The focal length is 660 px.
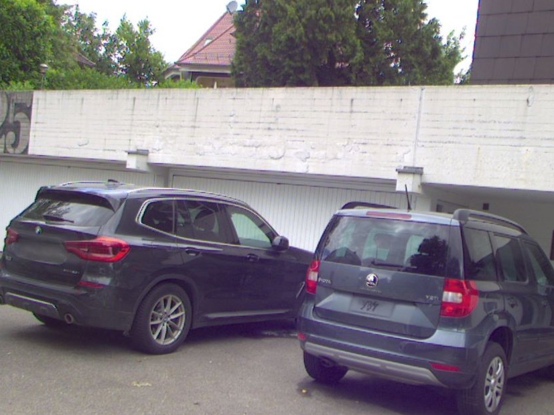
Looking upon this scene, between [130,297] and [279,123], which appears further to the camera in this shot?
[279,123]

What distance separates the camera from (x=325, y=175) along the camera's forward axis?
1016 cm

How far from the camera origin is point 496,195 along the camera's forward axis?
9.85 meters

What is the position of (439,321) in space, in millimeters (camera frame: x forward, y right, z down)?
(4946, 1241, 837)

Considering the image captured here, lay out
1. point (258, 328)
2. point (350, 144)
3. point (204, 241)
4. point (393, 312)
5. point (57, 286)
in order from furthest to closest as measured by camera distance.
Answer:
point (350, 144) > point (258, 328) > point (204, 241) > point (57, 286) > point (393, 312)

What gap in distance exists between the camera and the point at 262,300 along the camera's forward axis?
25.9 feet

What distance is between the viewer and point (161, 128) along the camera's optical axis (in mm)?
12151

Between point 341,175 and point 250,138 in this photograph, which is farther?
point 250,138

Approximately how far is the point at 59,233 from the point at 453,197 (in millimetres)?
6297

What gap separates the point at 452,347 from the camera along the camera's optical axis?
4.84m

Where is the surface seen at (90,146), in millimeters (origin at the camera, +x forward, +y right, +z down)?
(13258, -3620, -1138)

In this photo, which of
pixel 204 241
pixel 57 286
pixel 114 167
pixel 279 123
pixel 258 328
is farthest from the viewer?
pixel 114 167

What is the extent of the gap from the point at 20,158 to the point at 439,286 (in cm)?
1271

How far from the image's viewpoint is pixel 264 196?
37.8 ft

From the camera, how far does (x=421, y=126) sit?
9.30 m

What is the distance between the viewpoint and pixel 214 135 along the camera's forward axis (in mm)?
11441

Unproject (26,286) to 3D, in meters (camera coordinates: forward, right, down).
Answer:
(6.51, -2.41, 0.74)

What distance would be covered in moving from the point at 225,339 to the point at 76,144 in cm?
704

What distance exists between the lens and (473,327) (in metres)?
4.93

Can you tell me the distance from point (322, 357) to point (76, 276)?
7.85 feet

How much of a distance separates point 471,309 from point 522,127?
14.1ft

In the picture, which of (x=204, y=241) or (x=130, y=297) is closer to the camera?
(x=130, y=297)

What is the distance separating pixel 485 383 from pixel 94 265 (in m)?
3.59
